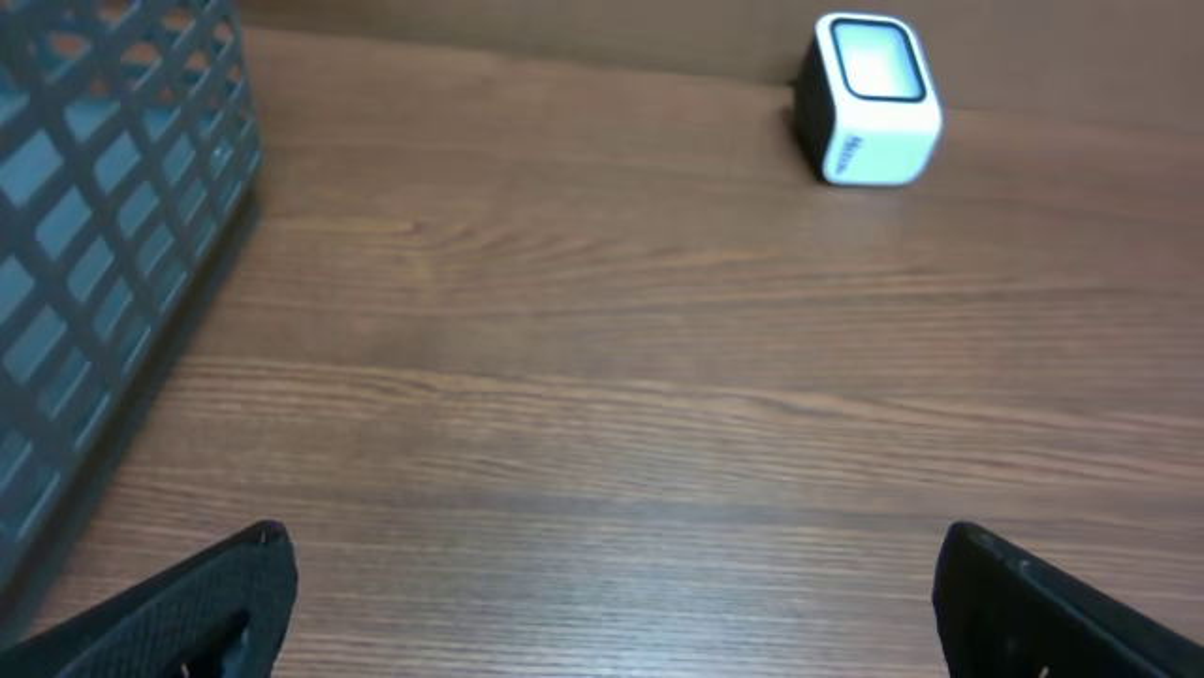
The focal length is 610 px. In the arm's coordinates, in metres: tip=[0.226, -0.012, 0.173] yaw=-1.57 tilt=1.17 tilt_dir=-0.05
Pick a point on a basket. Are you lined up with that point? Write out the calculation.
Basket: pixel (126, 113)
Spot straight below the gripper: below the picture
Gap right in the picture ≈ -0.181 m
Gap up in the picture ≈ 0.183 m
Picture right, in the arm's axes = (cos(yaw), sin(yaw)) = (cos(-1.57), sin(-1.57)) = (0.001, -1.000)
Picture up, in the arm's axes = (-sin(yaw), cos(yaw)) = (1.000, 0.001)
Move = gap right * picture right + gap up * picture up = -0.181 * (0.001, -1.000) + 0.183 * (1.000, 0.001) = (0.183, 0.181) m
New position = tip + move = (0.226, -0.012) + (0.183, 0.181) = (0.409, 0.169) m
Length of the move = sqrt(0.183^2 + 0.181^2) = 0.257 m
Lined up (within 0.02 m)? 0.257 >= 0.02, so no
